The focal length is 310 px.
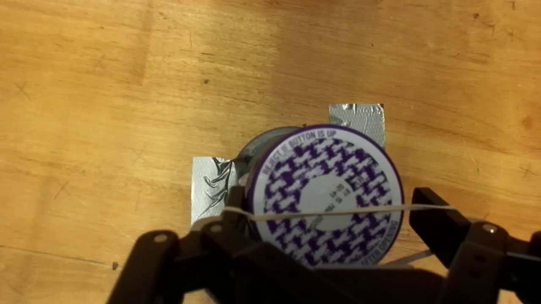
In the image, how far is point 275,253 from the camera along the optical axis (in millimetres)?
93

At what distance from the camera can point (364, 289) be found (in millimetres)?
87

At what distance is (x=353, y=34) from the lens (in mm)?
269

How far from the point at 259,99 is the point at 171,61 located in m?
0.080

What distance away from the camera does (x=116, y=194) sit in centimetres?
25.0

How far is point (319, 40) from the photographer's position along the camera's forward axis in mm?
267

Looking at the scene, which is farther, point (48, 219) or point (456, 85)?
point (456, 85)

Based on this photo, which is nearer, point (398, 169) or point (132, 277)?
point (132, 277)

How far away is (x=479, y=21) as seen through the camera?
274 mm

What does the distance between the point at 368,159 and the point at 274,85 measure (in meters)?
0.149

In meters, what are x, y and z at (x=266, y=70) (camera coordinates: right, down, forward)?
(-0.005, -0.071, 0.263)

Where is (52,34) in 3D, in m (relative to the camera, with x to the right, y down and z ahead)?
(-0.182, -0.099, 0.257)

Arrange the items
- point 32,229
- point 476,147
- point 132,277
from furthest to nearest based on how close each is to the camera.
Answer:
1. point 476,147
2. point 32,229
3. point 132,277

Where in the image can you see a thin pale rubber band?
(335, 212)

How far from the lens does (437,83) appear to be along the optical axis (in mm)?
269

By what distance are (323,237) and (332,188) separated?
0.82 inches

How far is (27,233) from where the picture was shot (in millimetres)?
246

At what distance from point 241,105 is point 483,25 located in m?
0.225
